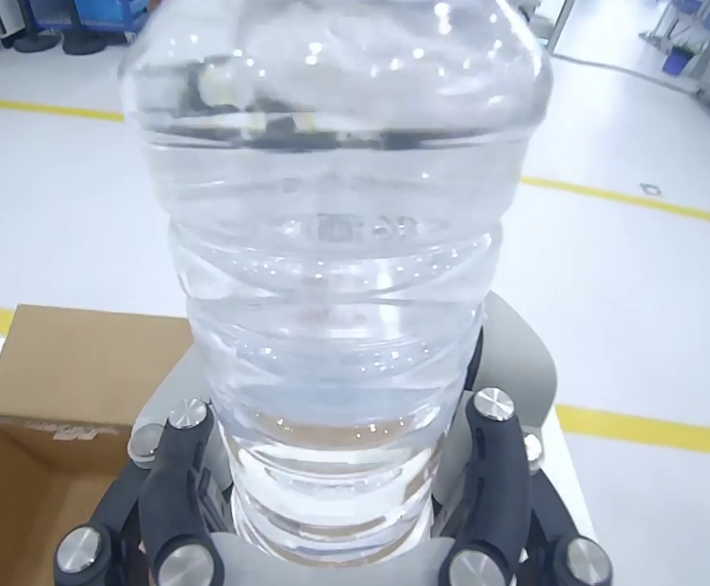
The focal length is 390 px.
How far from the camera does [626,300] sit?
1.719 meters

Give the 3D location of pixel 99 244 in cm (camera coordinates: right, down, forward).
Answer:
(-102.1, -17.1, 147.5)

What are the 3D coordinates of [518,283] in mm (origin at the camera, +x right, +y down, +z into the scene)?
(689, -13, 1700)

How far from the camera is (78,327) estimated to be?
393mm

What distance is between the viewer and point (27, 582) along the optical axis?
0.383 metres

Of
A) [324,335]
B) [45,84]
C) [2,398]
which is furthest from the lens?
[45,84]

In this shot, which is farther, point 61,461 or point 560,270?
point 560,270

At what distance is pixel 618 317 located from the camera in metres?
1.642

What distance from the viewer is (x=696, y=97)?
11.925ft

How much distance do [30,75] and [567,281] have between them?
3.396m

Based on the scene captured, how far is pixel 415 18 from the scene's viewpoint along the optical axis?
0.196 feet

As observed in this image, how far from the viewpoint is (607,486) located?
1.170 metres

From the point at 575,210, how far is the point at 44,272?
2468 millimetres

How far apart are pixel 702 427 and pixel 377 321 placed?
5.918ft

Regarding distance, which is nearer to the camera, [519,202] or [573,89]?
[519,202]

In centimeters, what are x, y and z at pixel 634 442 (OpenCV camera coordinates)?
(89.7, 49.3, 127.9)

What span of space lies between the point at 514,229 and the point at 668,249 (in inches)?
32.20

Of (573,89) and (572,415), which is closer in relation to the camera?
(572,415)

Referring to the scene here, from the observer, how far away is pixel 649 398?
1402 millimetres

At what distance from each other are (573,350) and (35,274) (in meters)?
2.017

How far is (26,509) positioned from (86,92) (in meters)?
2.666

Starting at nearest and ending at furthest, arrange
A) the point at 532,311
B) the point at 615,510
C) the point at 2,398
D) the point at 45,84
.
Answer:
the point at 2,398, the point at 615,510, the point at 532,311, the point at 45,84

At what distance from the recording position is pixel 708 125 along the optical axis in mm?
3229
